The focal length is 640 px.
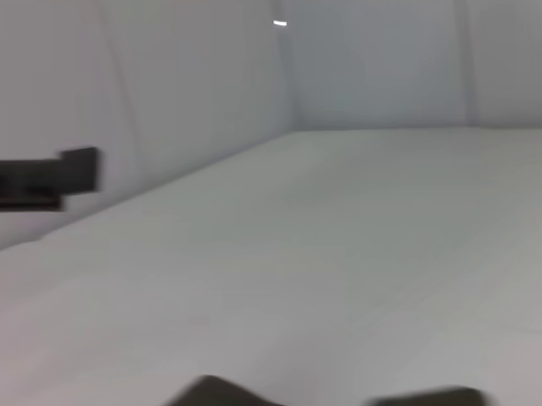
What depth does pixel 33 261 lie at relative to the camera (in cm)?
79.8

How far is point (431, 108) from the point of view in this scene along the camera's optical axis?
1080 mm

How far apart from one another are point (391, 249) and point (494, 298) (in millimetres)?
144

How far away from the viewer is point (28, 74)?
903mm

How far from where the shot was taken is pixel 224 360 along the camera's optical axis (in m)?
0.47

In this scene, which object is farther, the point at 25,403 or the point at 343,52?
the point at 343,52

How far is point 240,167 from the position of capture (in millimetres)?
1093

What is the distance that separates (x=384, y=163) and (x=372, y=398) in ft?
1.88

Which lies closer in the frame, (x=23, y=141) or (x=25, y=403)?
(x=25, y=403)

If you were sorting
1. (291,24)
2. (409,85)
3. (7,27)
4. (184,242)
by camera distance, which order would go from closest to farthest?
(184,242)
(7,27)
(409,85)
(291,24)

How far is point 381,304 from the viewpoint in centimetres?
51.5

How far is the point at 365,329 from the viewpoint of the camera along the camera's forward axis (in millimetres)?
480

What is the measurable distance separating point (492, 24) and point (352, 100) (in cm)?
30.7

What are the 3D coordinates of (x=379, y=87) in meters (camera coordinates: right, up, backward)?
(0.194, 0.208, -1.140)

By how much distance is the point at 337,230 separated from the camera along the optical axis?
2.306 feet

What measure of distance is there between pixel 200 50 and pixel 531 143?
0.56 metres

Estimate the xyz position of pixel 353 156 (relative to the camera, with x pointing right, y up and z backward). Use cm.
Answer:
(13.2, 7.4, -101.0)

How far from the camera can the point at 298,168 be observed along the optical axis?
1.01 m

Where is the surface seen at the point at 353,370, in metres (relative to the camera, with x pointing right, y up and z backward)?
(0.055, -0.112, -0.430)

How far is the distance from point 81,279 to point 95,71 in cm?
39.9

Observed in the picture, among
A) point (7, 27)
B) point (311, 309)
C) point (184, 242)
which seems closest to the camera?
point (311, 309)

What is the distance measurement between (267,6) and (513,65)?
47.7 centimetres
